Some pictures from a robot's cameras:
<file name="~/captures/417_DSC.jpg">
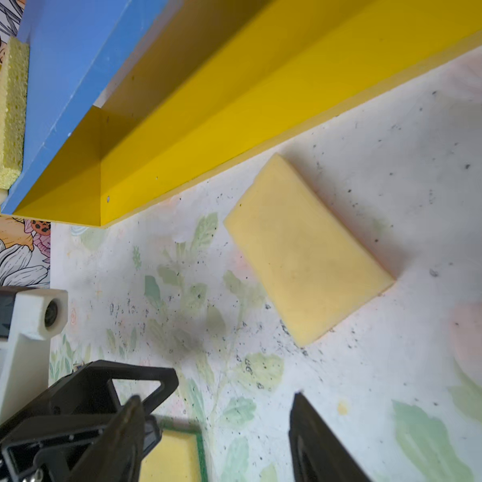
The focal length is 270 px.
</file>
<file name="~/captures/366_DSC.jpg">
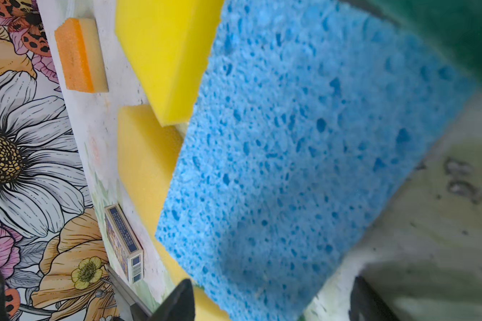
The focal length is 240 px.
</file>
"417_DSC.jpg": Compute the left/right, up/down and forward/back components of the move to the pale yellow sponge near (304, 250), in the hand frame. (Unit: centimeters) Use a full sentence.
The hand-frame displacement from the fingertips to the pale yellow sponge near (304, 250) is 6.3 centimetres to the right, 0.7 centimetres up and 10.5 centimetres forward.
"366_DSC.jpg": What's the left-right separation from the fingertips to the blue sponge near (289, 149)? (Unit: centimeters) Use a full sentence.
Seen from the wrist camera, the blue sponge near (289, 149) is offset from the fingertips by 0.6 centimetres to the right.
